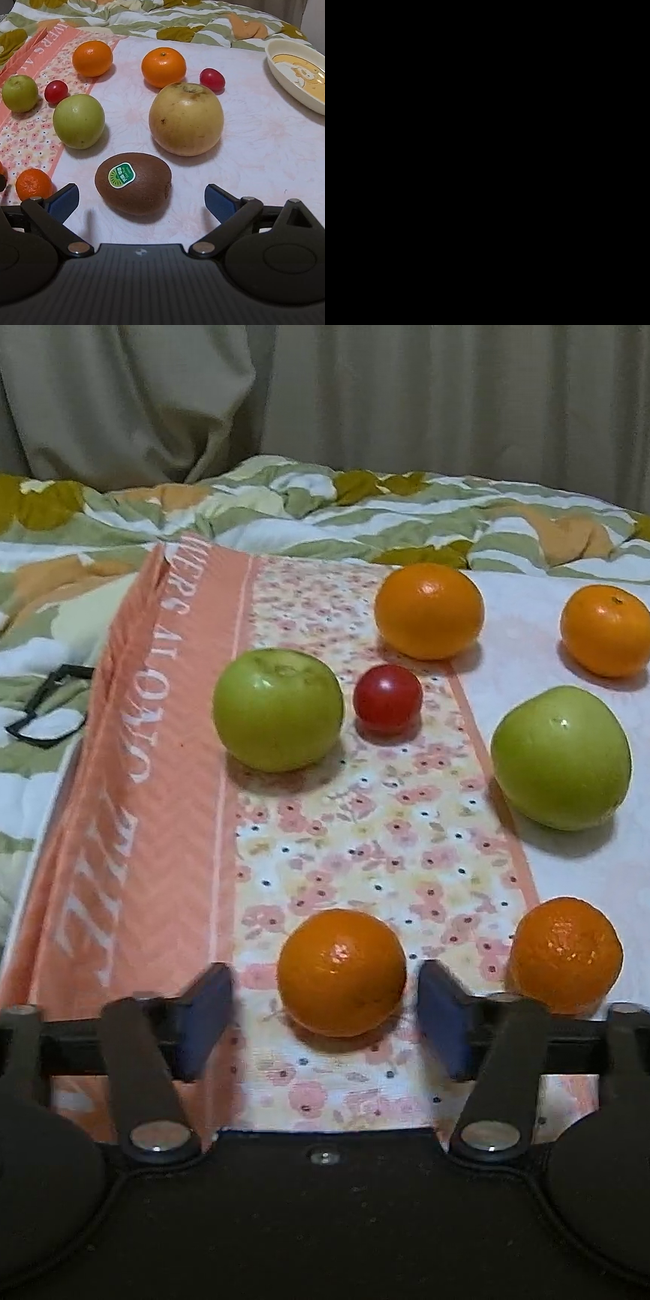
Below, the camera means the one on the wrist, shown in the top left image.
Between the cream dish at (308, 86) and the kiwi at (133, 187), the lens is nearest to the kiwi.
Width-wise, the kiwi at (133, 187) comes in at 6 cm.
Measured across, the yellow apple at (186, 118) comes to 7 cm.
